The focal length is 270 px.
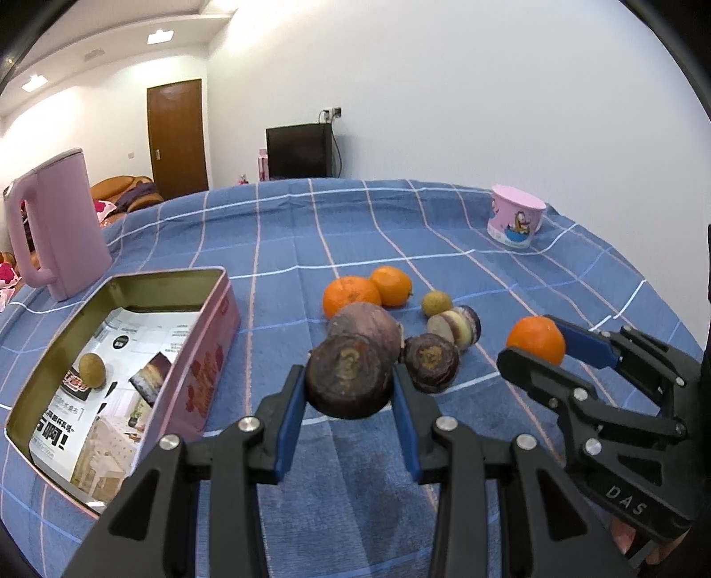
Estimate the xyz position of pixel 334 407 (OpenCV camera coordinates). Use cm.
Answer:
(-0.5, 4.1, 10.1)

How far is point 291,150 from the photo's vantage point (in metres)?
1.66

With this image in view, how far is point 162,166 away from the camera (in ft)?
9.61

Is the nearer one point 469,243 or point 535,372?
point 535,372

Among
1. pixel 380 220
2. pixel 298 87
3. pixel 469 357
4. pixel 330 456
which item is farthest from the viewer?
pixel 298 87

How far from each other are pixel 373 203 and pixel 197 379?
36.8 centimetres

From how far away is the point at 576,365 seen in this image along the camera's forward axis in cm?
17.1

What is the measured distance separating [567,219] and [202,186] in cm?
454.6

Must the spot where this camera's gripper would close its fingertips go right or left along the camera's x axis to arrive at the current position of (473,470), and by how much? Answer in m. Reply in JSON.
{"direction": "right", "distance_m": 0.033}

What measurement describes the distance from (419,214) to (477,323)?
291mm

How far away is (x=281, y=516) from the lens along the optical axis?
10.0 cm

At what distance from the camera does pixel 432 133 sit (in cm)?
105.1

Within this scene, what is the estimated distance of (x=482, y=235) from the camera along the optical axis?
0.41m

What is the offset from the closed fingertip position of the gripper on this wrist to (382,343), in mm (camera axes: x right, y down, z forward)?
(20, -12, 20)

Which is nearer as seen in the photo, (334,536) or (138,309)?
(334,536)

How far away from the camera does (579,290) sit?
0.908 feet

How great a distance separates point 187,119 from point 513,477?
182.97 inches

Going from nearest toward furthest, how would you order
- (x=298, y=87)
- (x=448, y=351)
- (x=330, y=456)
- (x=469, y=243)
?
(x=330, y=456)
(x=448, y=351)
(x=469, y=243)
(x=298, y=87)

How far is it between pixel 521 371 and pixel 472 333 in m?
0.07

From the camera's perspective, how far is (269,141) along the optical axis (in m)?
1.78

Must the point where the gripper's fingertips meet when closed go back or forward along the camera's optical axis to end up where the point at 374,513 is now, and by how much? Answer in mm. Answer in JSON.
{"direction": "back", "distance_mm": 27}

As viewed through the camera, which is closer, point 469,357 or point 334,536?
point 334,536

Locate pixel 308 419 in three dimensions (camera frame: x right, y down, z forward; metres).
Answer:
(-0.023, 0.067, 0.148)

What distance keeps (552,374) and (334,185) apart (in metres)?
0.41

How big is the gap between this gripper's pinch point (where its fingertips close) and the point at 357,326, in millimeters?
32

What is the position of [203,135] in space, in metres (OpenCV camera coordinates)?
(-2.236, -2.602, 3.169)

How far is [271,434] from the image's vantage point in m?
0.07
